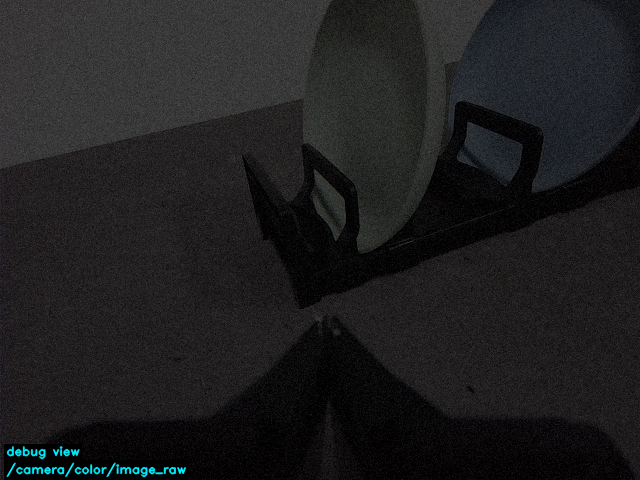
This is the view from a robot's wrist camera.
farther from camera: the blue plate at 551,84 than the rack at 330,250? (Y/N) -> Y
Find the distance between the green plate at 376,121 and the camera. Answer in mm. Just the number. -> 350
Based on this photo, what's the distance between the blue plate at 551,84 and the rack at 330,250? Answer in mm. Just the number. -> 241
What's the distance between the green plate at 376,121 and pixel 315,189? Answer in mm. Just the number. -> 86
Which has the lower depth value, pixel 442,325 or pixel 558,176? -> pixel 442,325
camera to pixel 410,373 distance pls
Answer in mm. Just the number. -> 264
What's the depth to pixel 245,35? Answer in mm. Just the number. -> 705
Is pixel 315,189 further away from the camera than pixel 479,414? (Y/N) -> Y
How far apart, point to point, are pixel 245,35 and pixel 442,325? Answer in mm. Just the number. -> 590
